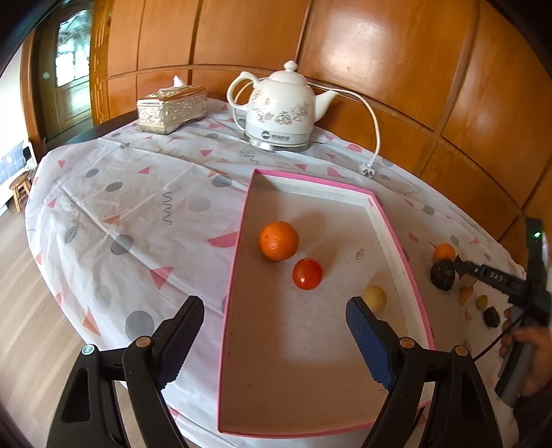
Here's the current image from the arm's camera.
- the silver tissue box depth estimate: 0.37 metres
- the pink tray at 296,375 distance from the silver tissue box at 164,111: 0.54 metres
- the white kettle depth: 0.35 metres
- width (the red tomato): 0.03 metres
